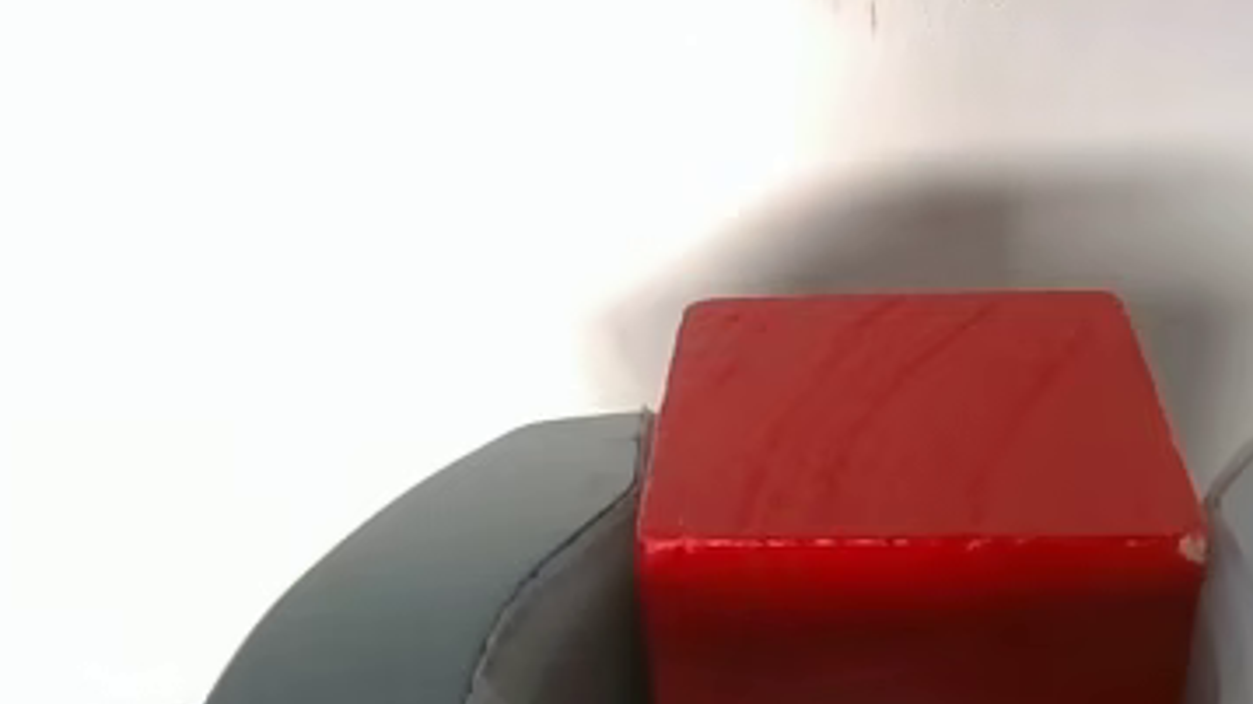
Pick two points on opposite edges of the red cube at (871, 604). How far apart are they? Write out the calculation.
Actual size ≈ 3.9 cm
Opposite edges: (638, 604), (1198, 604)
Size in pixels = 1198 - 638 = 560 px
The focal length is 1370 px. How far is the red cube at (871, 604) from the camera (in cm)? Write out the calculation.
Distance = focal length · actual size / size in pixels = 1370 · 3.9 / 560 = 9.5 cm
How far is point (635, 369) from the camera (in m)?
0.195
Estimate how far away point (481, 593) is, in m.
0.096
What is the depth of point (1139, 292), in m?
0.181
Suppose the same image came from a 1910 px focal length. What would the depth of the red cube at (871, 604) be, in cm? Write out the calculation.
Distance = focal length · actual size / size in pixels = 1910 · 3.9 / 560 = 13.3 cm
